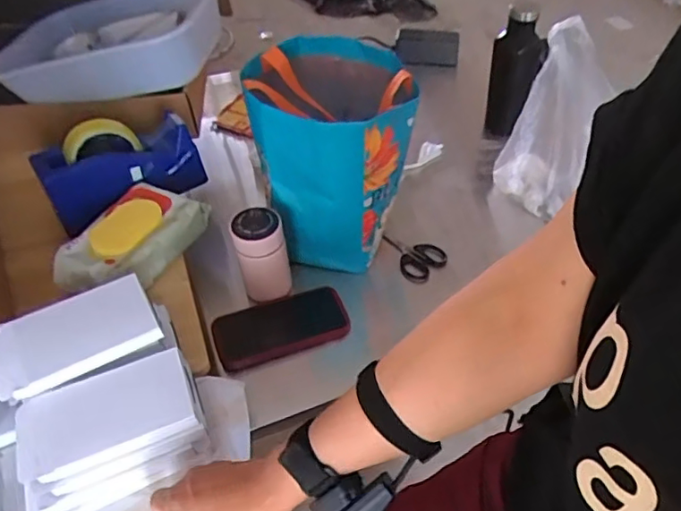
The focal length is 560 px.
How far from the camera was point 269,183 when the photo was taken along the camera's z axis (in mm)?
768

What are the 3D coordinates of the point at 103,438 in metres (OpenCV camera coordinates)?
(-0.217, 0.169, 0.535)

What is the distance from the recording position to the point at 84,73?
92.0 centimetres

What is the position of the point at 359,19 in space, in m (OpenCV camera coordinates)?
(0.097, -1.120, 2.758)

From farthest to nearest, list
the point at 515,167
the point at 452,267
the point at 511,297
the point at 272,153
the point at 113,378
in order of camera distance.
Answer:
the point at 515,167
the point at 452,267
the point at 272,153
the point at 113,378
the point at 511,297

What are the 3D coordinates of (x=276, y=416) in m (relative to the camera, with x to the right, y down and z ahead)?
(-0.077, 0.195, 0.682)

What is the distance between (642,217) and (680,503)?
0.419 feet

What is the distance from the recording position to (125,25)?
1035 millimetres

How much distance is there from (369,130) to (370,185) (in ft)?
0.272

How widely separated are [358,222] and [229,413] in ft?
0.956

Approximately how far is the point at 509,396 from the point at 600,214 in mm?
151

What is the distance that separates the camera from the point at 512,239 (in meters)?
0.863

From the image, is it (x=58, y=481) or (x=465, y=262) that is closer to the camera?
(x=58, y=481)

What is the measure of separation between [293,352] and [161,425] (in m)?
0.227

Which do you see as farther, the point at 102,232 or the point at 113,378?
the point at 102,232

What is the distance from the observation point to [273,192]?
0.767 metres

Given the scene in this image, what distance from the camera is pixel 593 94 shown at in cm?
83.3

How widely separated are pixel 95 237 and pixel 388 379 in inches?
19.21

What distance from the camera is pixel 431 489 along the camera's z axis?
0.520 metres

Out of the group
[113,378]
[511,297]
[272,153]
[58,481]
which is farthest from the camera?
[272,153]

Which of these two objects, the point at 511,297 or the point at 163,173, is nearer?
the point at 511,297

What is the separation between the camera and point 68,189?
80.2 cm

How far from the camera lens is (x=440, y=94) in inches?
48.22
